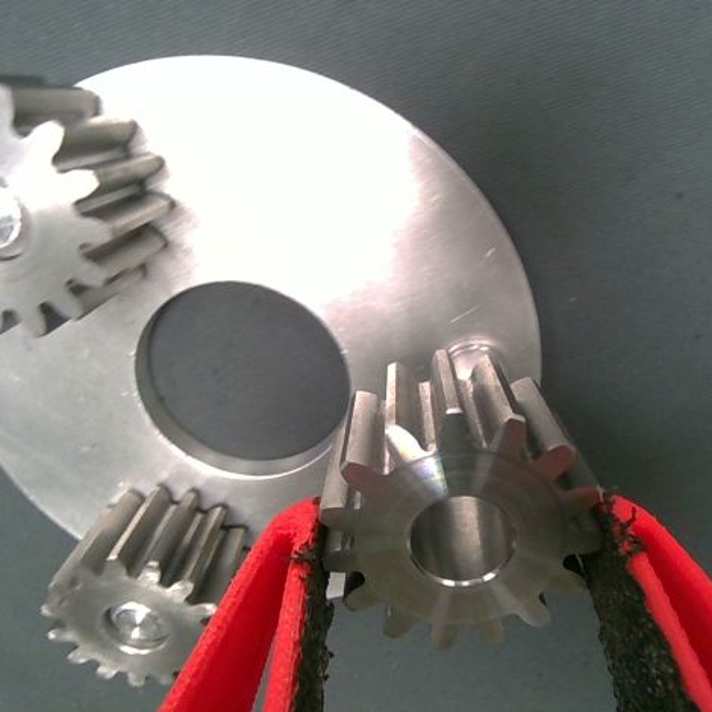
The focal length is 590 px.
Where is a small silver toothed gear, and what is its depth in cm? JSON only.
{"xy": [135, 594], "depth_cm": 12.8}
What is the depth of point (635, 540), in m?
0.08
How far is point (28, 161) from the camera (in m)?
0.09
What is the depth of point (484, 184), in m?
0.12
